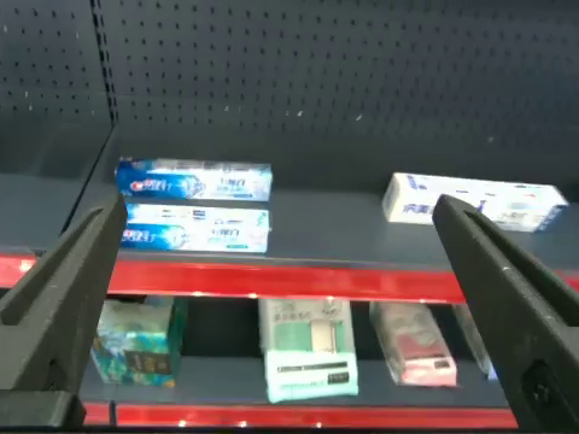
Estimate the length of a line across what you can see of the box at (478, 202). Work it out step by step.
Real size ≈ 21.4 cm
Edges: (385, 196), (562, 209)
Size in pixels = √((562 − 385)² + (209 − 196)²) = 177 px
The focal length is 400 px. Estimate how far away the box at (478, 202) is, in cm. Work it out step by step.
Depth = focal length × real size / size in pixels = 400 × 21.4 / 177 = 48.4 cm
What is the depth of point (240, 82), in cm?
61.6
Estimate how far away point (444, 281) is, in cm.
46.0
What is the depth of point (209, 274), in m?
0.44
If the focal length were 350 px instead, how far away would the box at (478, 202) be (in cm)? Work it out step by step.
Depth = focal length × real size / size in pixels = 350 × 21.4 / 177 = 42.3 cm
